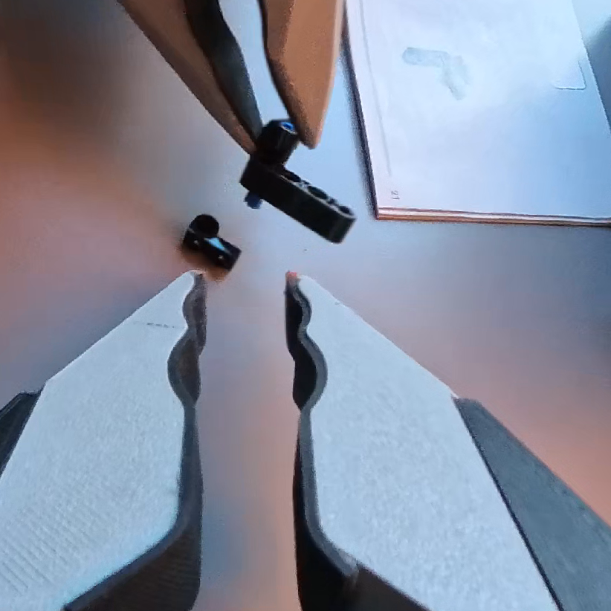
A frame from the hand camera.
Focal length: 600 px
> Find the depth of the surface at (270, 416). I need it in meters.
Roughly 0.159 m from the viewpoint.
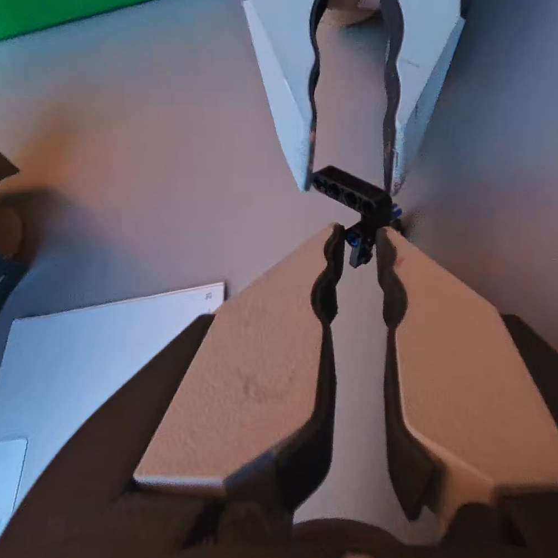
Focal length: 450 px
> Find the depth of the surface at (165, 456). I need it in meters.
Roughly 0.072 m from the viewpoint.
